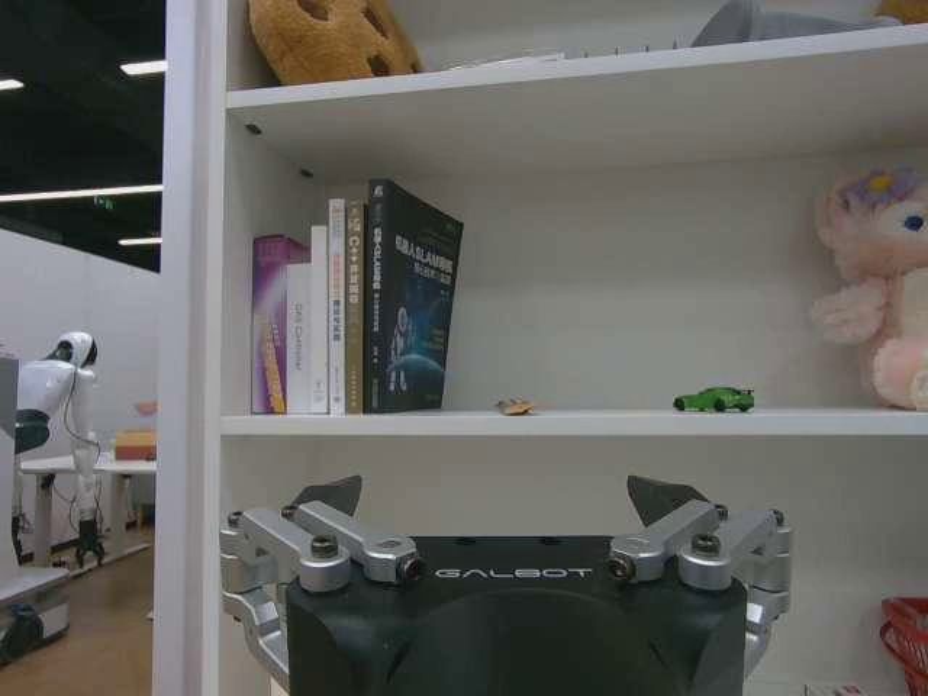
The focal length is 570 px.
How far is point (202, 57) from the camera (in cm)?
89.1
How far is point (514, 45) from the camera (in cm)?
81.0
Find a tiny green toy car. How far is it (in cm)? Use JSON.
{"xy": [712, 398], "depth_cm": 56.1}
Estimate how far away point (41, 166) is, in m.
6.134
